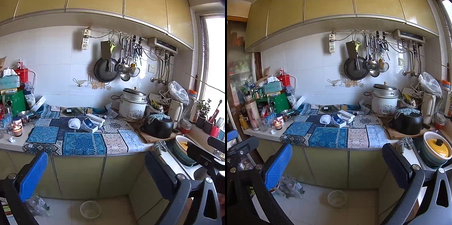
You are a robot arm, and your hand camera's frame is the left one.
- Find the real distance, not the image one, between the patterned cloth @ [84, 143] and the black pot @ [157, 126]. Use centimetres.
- 51.0 centimetres
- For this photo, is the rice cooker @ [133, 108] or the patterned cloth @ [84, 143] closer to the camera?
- the patterned cloth
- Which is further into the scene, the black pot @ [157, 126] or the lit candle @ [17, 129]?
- the black pot
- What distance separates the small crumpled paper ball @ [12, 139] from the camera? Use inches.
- 22.3 inches
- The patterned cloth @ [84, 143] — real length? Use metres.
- 0.252 metres
